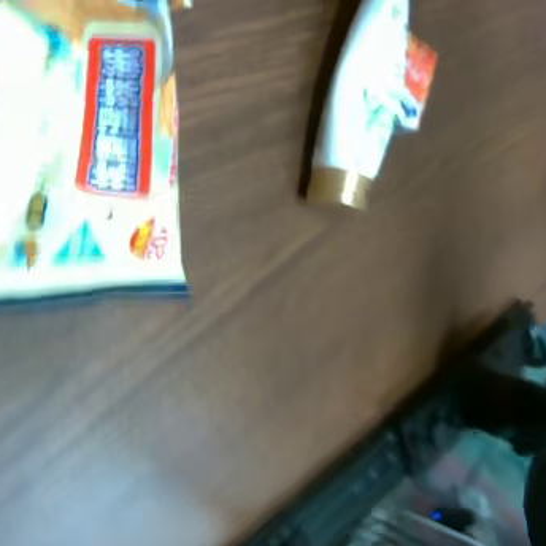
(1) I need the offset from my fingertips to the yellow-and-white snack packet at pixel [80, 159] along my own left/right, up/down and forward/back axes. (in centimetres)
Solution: left 9.4, up 0.9 and forward 22.2
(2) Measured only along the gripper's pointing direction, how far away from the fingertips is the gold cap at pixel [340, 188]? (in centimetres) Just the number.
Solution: 31.4
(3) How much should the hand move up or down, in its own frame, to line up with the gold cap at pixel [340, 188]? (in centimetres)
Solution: down 3.3
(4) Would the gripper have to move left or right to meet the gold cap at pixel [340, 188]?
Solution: right
